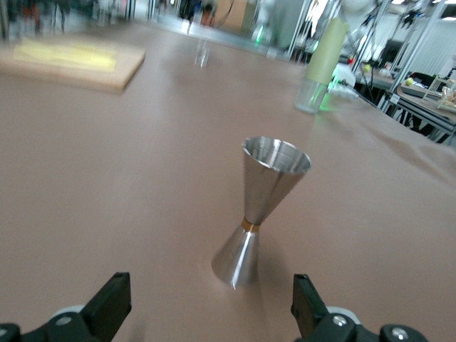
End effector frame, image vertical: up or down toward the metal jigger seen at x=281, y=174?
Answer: up
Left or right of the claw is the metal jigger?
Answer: right
